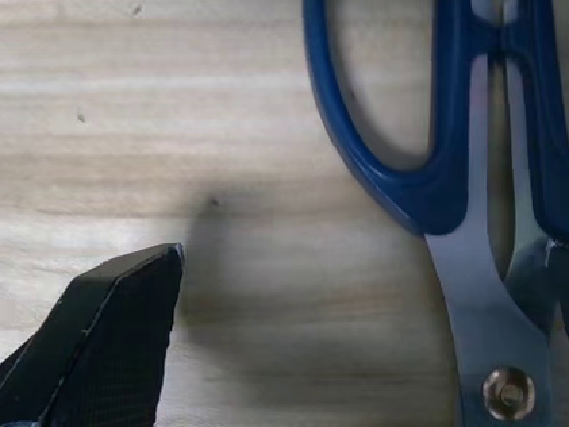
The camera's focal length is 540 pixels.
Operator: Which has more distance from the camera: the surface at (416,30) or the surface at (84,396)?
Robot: The surface at (416,30) is further.
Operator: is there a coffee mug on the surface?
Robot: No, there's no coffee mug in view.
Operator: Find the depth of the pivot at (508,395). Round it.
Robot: Roughly 4 inches.
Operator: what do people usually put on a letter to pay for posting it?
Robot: A postage stamp
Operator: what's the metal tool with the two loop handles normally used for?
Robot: It's a pair of scissors or shears, normally used for cutting things.
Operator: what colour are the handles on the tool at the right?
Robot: The handles are dark blue.
